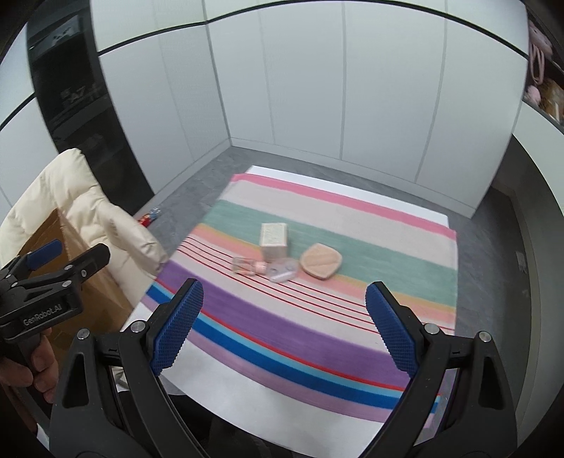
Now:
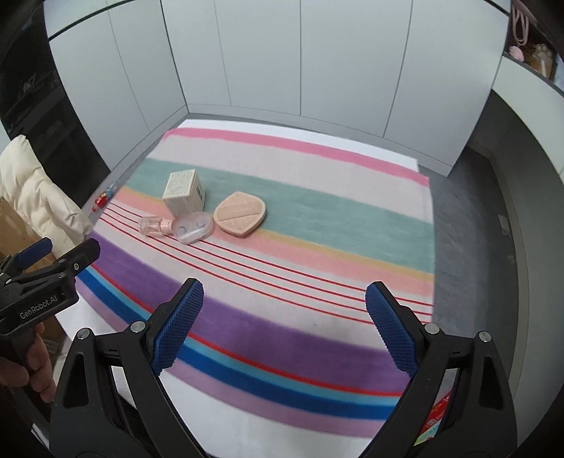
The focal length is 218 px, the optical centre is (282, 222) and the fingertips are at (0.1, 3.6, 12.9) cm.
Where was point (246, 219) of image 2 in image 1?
[327, 266]
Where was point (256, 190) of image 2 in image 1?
[331, 242]
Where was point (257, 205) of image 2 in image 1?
[335, 256]
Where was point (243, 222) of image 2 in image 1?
[325, 269]
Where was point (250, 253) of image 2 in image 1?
[330, 291]
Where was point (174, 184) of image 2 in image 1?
[269, 235]
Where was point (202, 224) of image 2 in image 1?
[292, 268]
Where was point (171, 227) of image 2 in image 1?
[266, 269]
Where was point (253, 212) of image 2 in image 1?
[332, 261]
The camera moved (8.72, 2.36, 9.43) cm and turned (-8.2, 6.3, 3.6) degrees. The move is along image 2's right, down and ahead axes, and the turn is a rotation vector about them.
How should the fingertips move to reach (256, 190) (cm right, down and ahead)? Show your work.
In image 1: (331, 242)
Lens distortion: small
With the camera's turn undone = (331, 242) rotated by (8.2, -6.3, -3.6) degrees = (306, 208)
Parallax in x = 306 - 256 = 50 px
Pixels from centre = 306 - 282 = 24 px
Depth = (focal length * move right - pixels from centre * move ahead) / parallax = (218 * 8.72 - 24 * 9.43) / 50 = (1900.96 - 226.32) / 50 = 1674.64 / 50 = 33.5 cm
Right of the camera = (x - centre x) * depth / focal length = (256 - 282) * 33.5 / 218 = -4.0 cm
Down from the camera = (y - centre y) * depth / focal length = (190 - 222) * 33.5 / 218 = -4.9 cm
From the fingertips = (right, down, depth) - fingertips = (-4.0, -4.9, 33.5) - (0.1, 3.6, 12.9) = (-4.1, -8.5, 20.6) cm
Is that point where the fingertips would close? no
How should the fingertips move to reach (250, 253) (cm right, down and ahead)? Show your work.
In image 1: (330, 291)
Lens distortion: too large to triangulate
Depth ~ 26.9 cm
Right of the camera = (x - centre x) * depth / focal length = (250 - 282) * 26.9 / 218 = -3.9 cm
Down from the camera = (y - centre y) * depth / focal length = (253 - 222) * 26.9 / 218 = 3.8 cm
From the fingertips = (right, down, depth) - fingertips = (-3.9, 3.8, 26.9) - (0.1, 3.6, 12.9) = (-4.0, 0.2, 14.0) cm
Is that point where the fingertips would close? no
